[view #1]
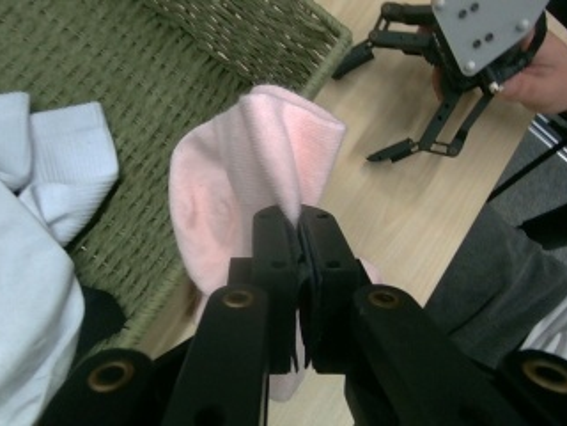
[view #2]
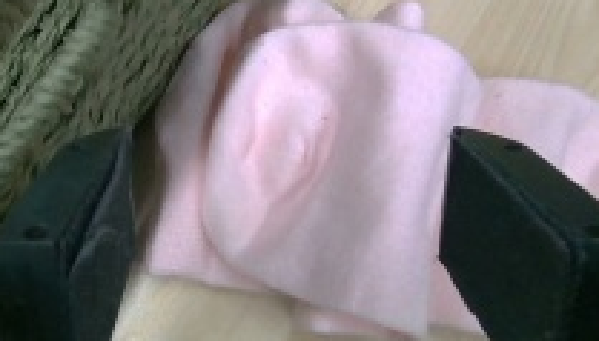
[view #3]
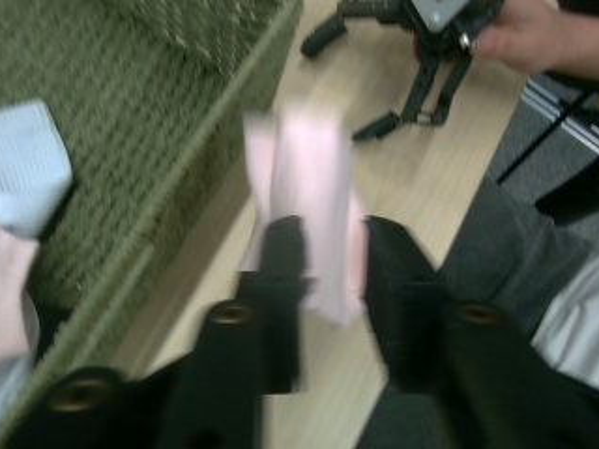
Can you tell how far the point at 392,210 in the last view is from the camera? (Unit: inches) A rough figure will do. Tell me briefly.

Approximately 13 inches.

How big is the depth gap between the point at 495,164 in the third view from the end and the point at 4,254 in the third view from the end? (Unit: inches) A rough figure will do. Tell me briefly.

Around 7 inches, I think.

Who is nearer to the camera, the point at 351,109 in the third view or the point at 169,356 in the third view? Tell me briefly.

The point at 169,356 in the third view, it seems.

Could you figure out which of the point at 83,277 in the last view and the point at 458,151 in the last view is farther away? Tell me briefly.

The farther one is the point at 458,151 in the last view.

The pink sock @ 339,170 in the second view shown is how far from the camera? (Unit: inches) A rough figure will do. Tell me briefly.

About 7 inches from the camera.

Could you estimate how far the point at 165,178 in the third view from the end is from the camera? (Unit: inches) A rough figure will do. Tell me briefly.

Its depth is about 11 inches.

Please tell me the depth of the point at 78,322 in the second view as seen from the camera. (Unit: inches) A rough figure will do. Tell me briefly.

Roughly 3 inches from the viewpoint.

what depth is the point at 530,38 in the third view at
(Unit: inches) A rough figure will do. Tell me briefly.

Roughly 11 inches from the viewpoint.

